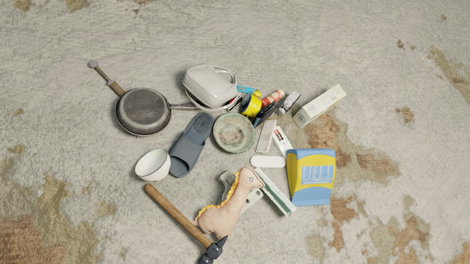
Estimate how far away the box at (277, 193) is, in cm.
116.9
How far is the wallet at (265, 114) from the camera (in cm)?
125.6
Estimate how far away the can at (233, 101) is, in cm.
127.2
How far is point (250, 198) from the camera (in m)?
1.103
